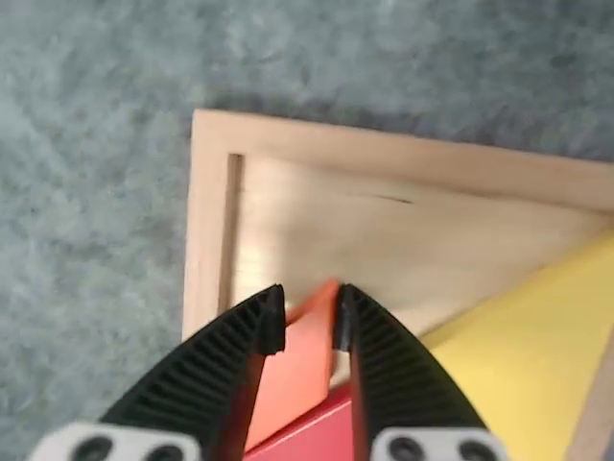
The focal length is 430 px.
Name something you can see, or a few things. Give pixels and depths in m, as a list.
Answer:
- tray (206,192): 0.132 m

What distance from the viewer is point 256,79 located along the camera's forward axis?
0.407ft

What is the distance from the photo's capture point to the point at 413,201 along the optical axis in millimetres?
126

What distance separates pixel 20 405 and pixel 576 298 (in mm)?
215

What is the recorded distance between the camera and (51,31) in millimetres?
131

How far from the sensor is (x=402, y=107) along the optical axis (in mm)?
119

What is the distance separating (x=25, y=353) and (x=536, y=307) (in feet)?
0.62

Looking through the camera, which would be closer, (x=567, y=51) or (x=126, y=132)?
(x=567, y=51)

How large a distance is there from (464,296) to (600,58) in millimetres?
72

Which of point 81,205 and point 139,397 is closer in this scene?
point 139,397

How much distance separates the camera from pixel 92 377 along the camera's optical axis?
172mm

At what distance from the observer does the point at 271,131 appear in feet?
0.40

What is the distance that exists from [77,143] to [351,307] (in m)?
0.10

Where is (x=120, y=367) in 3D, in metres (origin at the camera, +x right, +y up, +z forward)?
(-0.070, -0.054, 0.168)

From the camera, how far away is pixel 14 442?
19.3 centimetres

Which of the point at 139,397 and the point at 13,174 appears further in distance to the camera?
the point at 13,174

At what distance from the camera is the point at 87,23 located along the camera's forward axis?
5.04 inches

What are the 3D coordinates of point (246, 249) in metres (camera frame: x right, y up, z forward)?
(-0.019, -0.008, 0.142)
